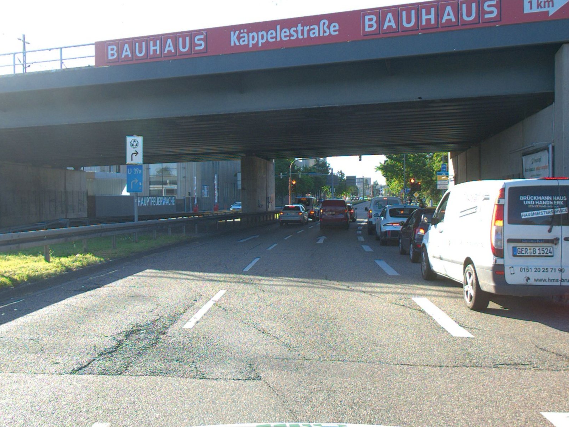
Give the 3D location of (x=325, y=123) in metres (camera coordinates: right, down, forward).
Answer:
(2.04, -4.27, 28.63)

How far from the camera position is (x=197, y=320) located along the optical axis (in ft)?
23.3

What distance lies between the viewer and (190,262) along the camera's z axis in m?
13.7

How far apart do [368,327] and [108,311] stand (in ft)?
11.1

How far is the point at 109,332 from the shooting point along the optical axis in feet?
20.9

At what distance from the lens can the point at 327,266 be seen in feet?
42.7

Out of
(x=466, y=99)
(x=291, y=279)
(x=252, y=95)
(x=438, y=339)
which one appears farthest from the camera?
(x=252, y=95)

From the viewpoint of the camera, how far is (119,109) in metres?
25.5

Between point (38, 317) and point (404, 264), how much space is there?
8937 millimetres

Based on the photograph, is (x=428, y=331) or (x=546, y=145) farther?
(x=546, y=145)

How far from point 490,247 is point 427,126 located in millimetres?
23468

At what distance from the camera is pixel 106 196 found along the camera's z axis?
62624mm

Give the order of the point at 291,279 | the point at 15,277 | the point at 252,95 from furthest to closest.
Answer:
the point at 252,95
the point at 291,279
the point at 15,277

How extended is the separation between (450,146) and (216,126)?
22.3 metres

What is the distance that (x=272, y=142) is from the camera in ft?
126

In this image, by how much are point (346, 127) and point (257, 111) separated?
7.73 meters

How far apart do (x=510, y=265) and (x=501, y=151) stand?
859 inches

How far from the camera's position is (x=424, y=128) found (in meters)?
31.3

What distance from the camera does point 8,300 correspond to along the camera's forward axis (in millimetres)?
8303

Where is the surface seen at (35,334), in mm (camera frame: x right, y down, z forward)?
(-2735, 1266, 6258)

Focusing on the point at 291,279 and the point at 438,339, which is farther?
the point at 291,279

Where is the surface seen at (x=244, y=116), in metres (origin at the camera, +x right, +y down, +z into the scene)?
(-1.80, -4.12, 25.55)

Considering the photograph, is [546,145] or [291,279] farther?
[546,145]
